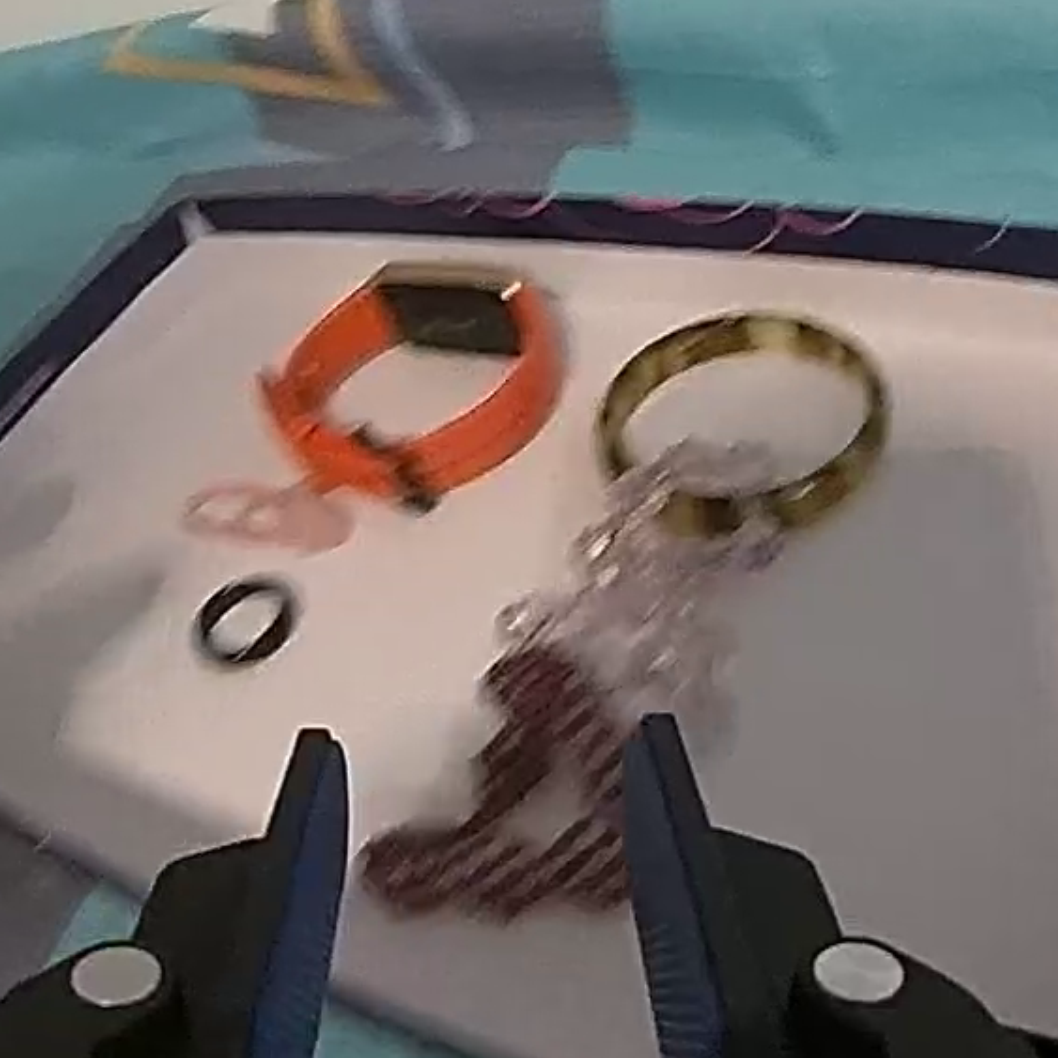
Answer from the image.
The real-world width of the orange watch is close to 6.7 centimetres.
